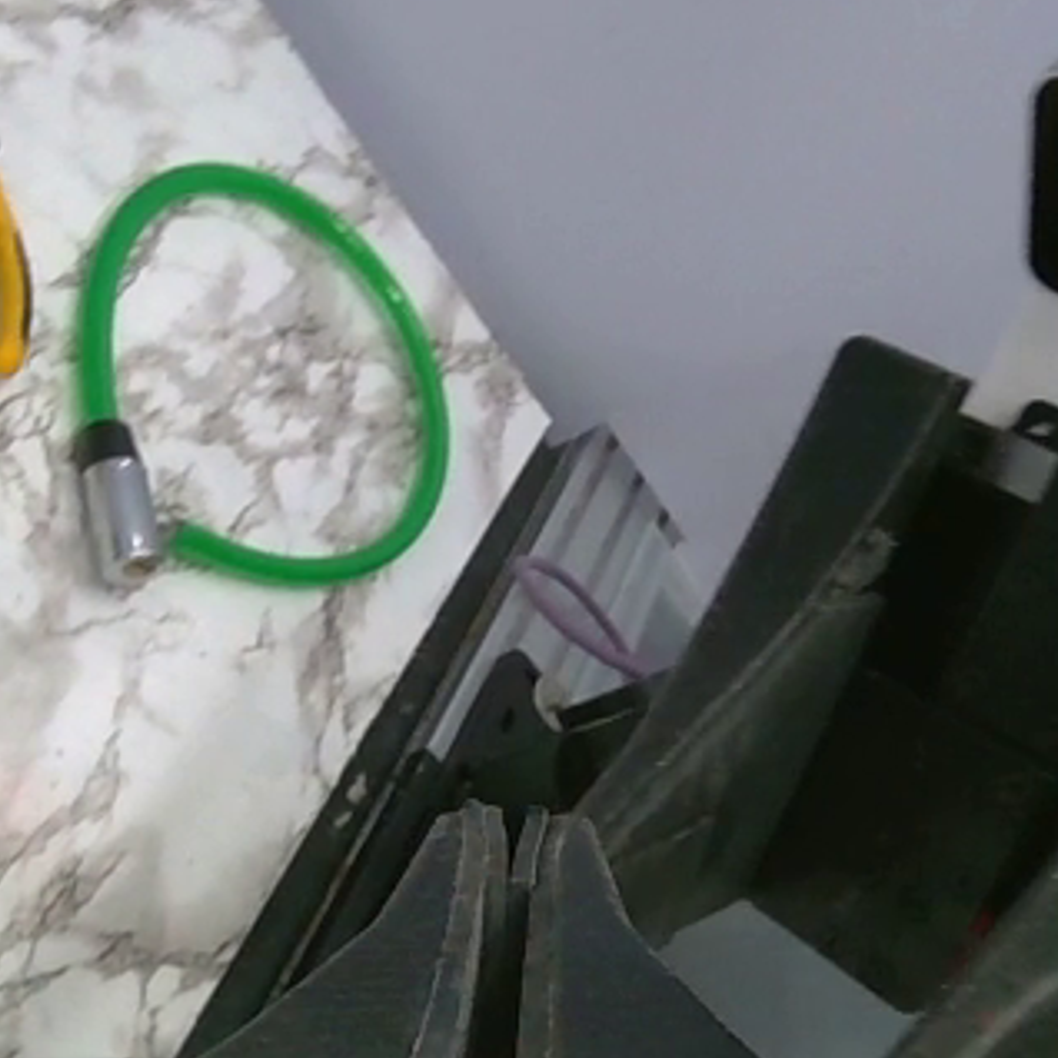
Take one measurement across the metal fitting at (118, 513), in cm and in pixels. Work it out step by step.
Physical size ≈ 5.9 cm
Endpoints: (100, 425), (134, 585)
Size in the image = √((134 − 100)² + (585 − 425)²) = 164 px
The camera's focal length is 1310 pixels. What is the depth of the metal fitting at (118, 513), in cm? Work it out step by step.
Distance = focal length × physical size / size in the image = 1310 × 5.9 / 164 = 47.1 cm
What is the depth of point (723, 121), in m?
0.657
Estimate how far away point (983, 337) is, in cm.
69.8
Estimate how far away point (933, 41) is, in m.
0.610
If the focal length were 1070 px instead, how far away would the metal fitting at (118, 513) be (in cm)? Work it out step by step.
Distance = focal length × physical size / size in the image = 1070 × 5.9 / 164 = 38.5 cm
